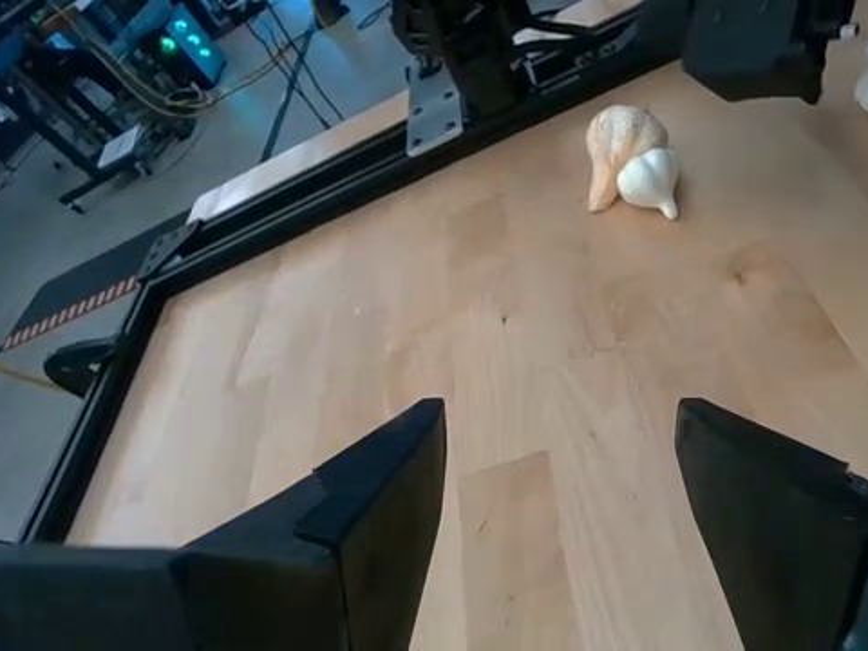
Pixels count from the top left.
(1) How far to the side of the end effector does the whitish garlic bulb @ (624, 134) lie?
A: 53 millimetres right
B: 53 millimetres left
Solution: A
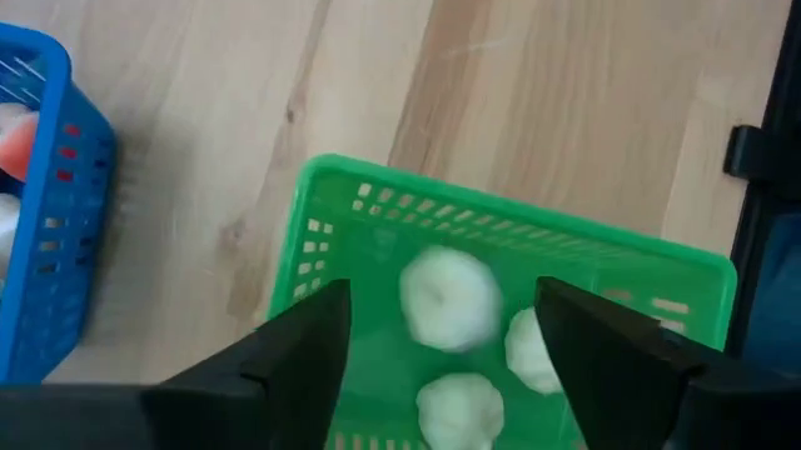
(2) How far to the side of the end effector does the green basket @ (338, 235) lie?
A: 37 millimetres right
B: 37 millimetres left
Solution: B
